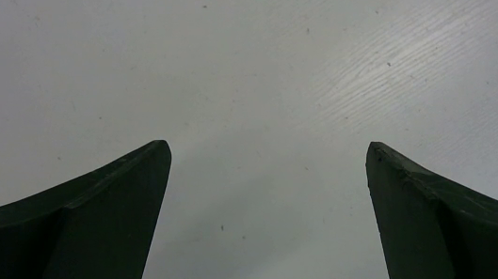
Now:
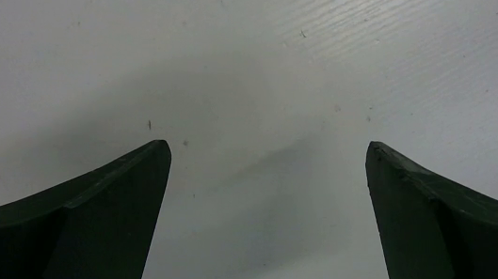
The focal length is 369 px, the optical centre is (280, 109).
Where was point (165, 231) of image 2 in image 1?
out of view
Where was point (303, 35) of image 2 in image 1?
[306, 168]
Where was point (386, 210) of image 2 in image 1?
on the gripper
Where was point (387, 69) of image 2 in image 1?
[358, 183]
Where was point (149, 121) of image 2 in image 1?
[221, 225]
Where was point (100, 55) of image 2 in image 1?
[193, 189]
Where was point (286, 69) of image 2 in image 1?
[298, 188]
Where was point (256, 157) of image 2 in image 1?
[285, 242]
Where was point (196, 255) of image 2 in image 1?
out of view
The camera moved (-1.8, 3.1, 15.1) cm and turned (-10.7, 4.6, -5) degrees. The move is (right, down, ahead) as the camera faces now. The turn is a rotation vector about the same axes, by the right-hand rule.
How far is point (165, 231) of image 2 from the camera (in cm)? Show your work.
Match in image 1: out of view, so can't triangulate
Estimated depth ~ 20.9 cm
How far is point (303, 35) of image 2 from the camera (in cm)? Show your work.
Match in image 1: (306, 168)
Lens distortion: small
Without the rotation = (306, 168) rotated by (10.7, -4.6, 5) degrees = (274, 99)
Parallax in y = 99 - 35 = 64 px
Pixels from centre = 99 - 109 = -10 px
Depth = (focal length * move down - pixels from centre * move ahead) / parallax = (369 * 3.1 - (-10) * 15.1) / 64 = (1143.9 - (-151)) / 64 = 1294.9 / 64 = 20.2 cm
